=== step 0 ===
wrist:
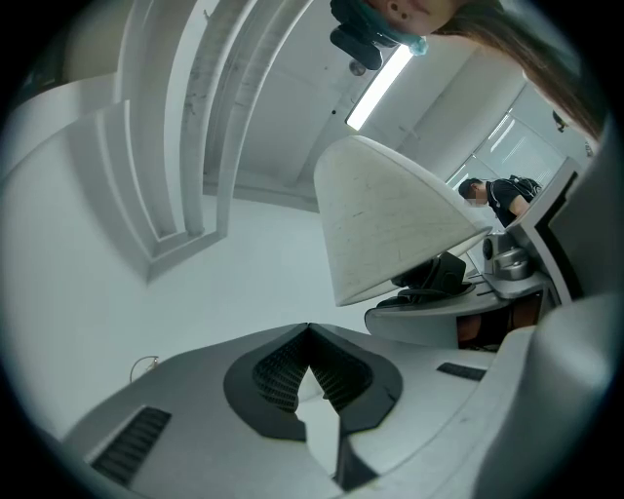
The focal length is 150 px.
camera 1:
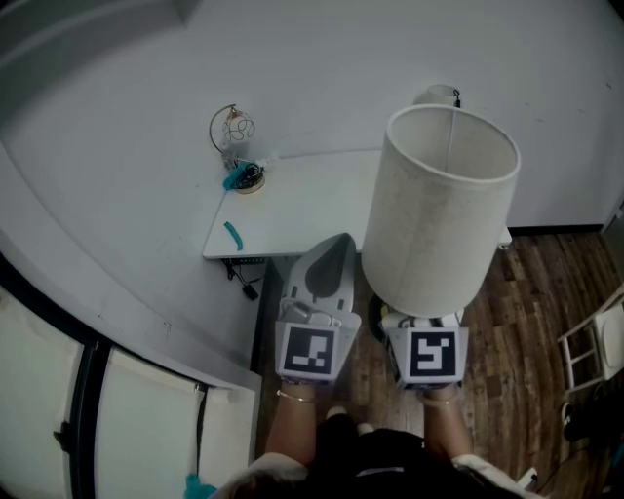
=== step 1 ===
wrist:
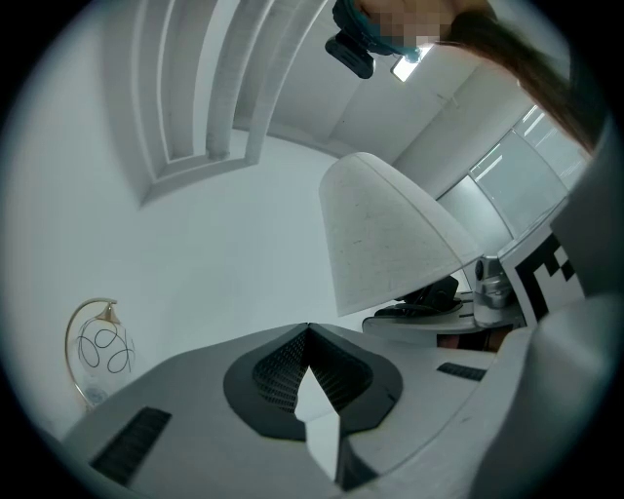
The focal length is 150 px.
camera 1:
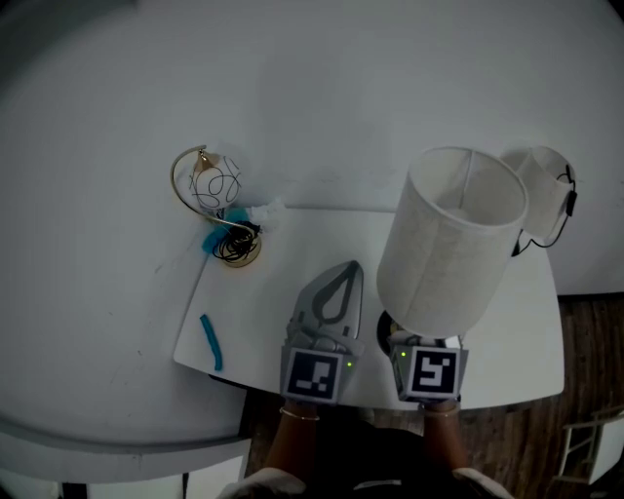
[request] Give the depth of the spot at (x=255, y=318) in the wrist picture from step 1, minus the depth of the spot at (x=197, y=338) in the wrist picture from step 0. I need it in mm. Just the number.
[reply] -202
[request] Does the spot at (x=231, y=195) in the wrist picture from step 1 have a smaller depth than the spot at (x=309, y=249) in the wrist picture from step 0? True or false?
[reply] True.
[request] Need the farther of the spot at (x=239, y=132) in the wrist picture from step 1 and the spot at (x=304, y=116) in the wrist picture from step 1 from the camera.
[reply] spot at (x=304, y=116) in the wrist picture from step 1
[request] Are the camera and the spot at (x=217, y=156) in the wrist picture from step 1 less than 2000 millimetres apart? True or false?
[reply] True.
